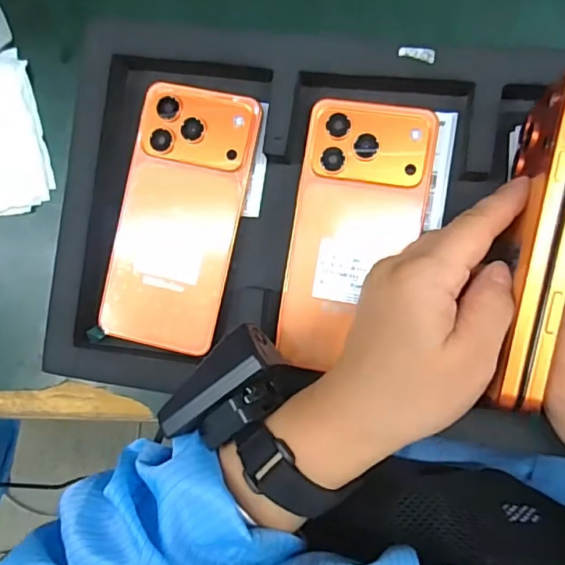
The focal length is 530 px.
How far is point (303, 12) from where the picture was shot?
0.32 metres

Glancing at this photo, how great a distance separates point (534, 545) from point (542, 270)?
182mm

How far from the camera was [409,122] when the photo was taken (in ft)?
1.02

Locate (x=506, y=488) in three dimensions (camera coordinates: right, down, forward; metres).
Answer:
(0.148, 0.136, 0.349)

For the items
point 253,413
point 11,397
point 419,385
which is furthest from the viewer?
point 11,397

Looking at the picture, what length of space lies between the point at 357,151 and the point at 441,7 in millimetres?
102

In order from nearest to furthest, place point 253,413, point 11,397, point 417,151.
point 253,413 → point 417,151 → point 11,397

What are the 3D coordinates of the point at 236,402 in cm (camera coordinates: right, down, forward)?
(-2.3, 6.0, 26.2)

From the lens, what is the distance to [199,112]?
32.8cm

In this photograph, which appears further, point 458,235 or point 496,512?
point 496,512

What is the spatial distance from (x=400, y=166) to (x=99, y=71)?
19.2 cm

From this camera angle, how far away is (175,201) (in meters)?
0.33

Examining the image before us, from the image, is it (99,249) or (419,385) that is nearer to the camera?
(419,385)

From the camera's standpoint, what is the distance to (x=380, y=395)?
0.23 meters

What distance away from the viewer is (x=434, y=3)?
0.32 meters

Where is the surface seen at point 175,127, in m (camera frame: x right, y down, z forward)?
(-0.066, -0.097, 0.329)

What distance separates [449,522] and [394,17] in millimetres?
304

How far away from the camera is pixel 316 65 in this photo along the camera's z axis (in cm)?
30.9

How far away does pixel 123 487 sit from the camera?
266mm

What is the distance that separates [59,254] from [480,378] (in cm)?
25.4

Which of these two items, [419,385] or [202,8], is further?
[202,8]

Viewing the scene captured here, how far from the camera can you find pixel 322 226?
12.52 inches

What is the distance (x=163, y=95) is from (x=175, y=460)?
219mm
